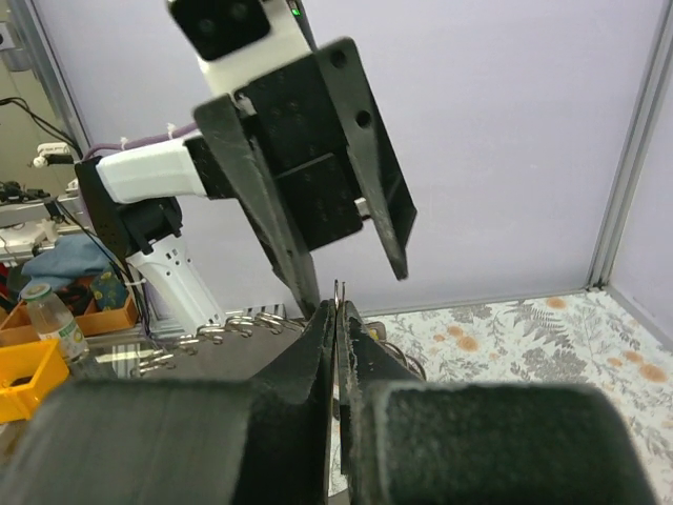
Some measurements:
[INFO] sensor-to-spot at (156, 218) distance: 51 cm
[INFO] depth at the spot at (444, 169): 80 cm
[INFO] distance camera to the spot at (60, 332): 77 cm
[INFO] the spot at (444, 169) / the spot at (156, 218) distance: 53 cm
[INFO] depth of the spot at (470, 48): 69 cm
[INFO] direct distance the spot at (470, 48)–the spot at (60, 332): 90 cm
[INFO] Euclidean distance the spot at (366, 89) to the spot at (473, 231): 73 cm
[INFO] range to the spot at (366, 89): 20 cm
